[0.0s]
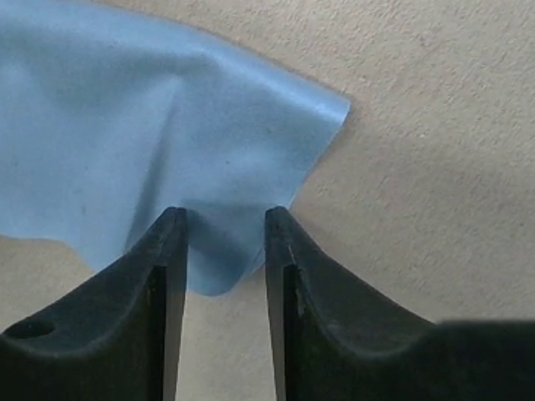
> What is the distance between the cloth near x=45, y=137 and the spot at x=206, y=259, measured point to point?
5.4 centimeters
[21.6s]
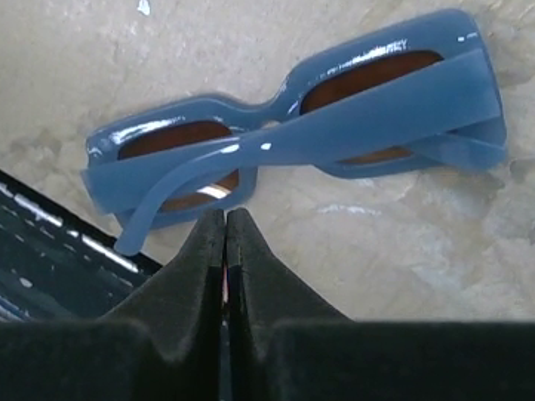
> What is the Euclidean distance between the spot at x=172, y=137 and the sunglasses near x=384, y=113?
7.6 centimeters
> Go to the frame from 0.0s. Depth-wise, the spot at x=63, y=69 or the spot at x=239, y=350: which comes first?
the spot at x=63, y=69
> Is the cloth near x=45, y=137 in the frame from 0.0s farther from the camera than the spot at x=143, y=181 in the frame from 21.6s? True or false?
false
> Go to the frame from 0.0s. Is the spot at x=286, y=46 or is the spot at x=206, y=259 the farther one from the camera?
the spot at x=206, y=259
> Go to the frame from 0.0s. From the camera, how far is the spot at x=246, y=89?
13.6 centimeters
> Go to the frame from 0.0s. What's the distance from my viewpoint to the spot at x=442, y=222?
15.1 centimeters
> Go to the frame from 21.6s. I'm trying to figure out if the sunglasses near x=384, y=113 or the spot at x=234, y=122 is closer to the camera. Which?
the sunglasses near x=384, y=113
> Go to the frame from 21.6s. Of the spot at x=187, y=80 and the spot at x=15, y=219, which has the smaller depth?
the spot at x=187, y=80
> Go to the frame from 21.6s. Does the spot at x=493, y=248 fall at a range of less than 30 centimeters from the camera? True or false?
true
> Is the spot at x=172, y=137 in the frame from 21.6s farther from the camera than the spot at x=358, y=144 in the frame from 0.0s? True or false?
true
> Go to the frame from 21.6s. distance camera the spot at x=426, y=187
19.2 centimeters
